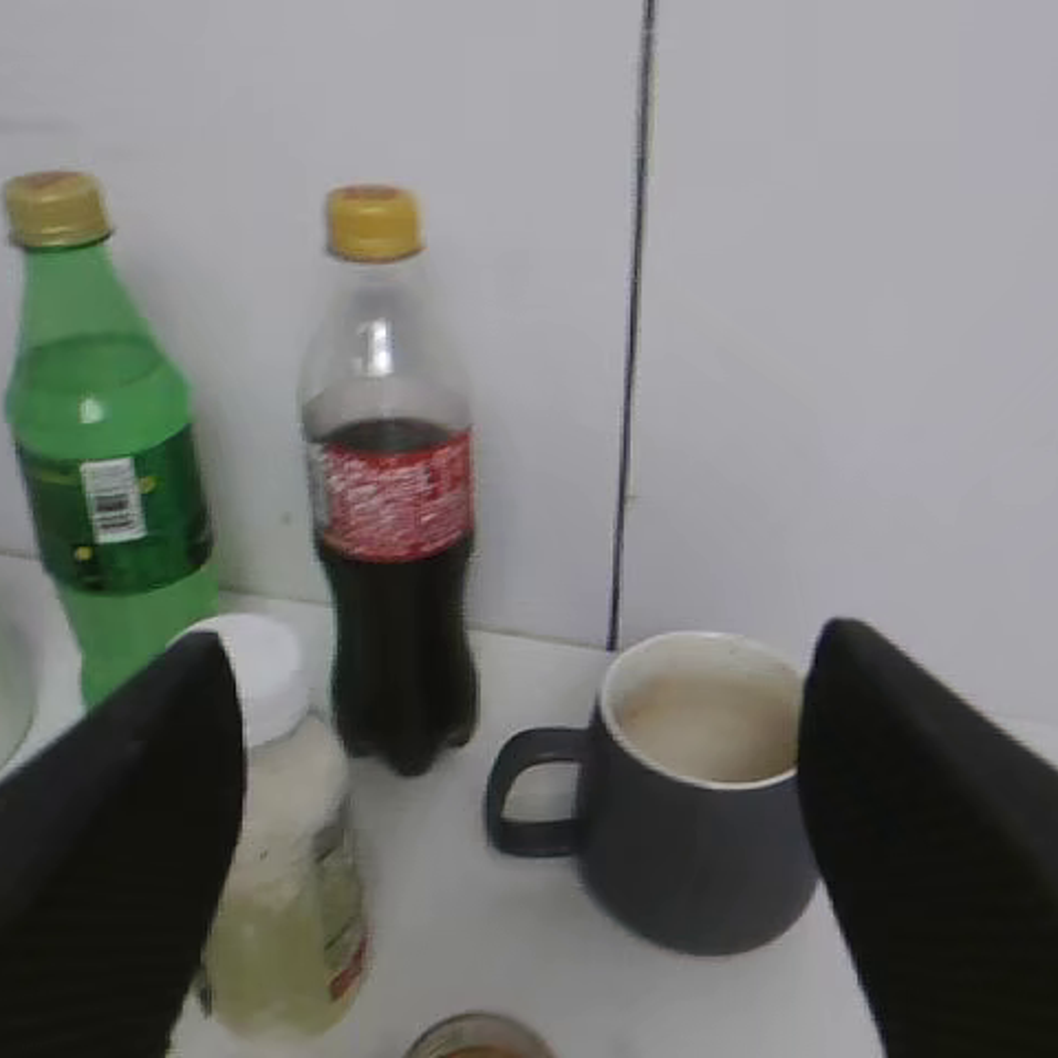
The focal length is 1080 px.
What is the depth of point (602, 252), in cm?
41.4
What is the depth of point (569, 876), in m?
0.397
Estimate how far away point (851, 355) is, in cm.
41.3
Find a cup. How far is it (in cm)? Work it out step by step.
Position in the image: (684, 836)
Edge pixels: (635, 647), (658, 942)
Apparent size = sqrt((658 - 635)^2 + (942 - 647)^2) = 296 px
True size ≈ 9.8 cm
Depth = focal length * true size / apparent size = 1080 * 9.8 / 296 = 35.8 cm
